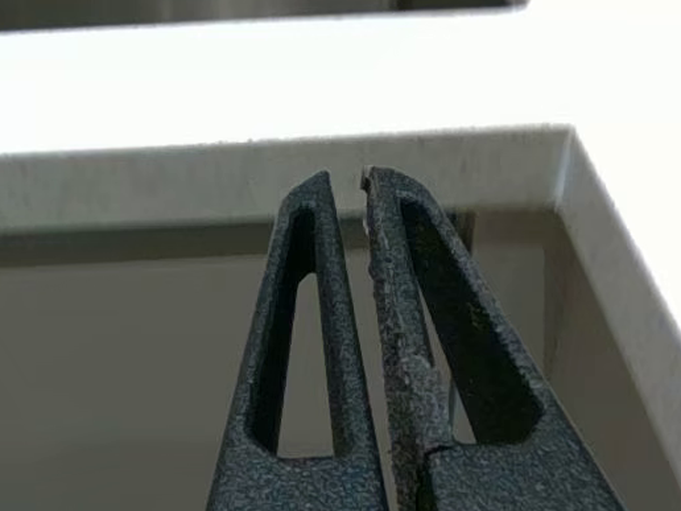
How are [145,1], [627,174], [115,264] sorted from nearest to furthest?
1. [627,174]
2. [115,264]
3. [145,1]

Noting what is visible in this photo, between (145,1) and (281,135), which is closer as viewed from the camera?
(281,135)

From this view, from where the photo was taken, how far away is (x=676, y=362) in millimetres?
240

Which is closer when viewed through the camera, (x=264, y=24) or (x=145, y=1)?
(x=264, y=24)

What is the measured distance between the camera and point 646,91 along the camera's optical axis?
0.335m

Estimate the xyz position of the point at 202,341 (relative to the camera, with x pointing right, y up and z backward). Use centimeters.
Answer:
(-6.3, -3.9, -38.7)

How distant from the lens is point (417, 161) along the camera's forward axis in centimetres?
32.8

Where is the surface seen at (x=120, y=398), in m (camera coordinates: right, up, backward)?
(-0.105, -0.067, -0.403)

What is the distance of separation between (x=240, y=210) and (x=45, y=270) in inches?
3.52

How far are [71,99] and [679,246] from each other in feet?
0.755

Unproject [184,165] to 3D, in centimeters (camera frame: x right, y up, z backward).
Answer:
(-6.0, 3.4, -32.1)

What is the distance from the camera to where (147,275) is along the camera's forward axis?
1.176 feet

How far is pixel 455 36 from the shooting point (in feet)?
1.220

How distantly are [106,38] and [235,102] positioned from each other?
8.4cm

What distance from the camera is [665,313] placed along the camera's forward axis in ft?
0.809

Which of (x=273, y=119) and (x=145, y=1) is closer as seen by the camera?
(x=273, y=119)

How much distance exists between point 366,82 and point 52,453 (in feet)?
0.801

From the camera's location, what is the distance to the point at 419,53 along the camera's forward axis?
35.9cm

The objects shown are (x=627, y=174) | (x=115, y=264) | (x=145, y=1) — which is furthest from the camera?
(x=145, y=1)

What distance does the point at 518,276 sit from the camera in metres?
0.377

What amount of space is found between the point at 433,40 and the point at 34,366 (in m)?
0.231

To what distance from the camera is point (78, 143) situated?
0.314 m

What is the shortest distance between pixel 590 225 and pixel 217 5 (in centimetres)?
55.3
